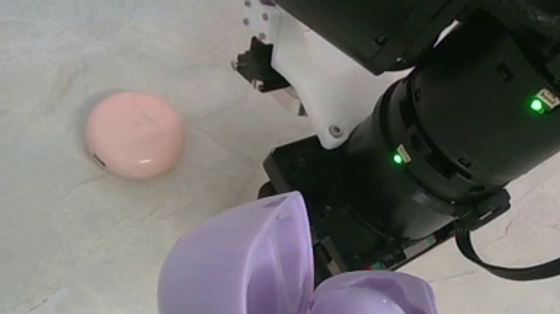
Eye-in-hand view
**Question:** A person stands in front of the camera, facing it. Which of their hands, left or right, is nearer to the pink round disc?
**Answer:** right

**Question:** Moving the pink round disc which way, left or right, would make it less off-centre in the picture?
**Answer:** right

